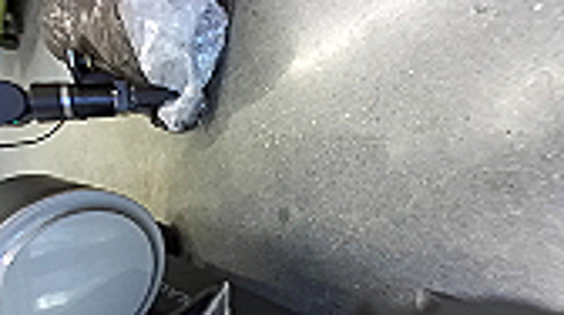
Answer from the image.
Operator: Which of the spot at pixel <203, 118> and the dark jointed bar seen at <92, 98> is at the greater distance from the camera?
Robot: The spot at pixel <203, 118> is further away.
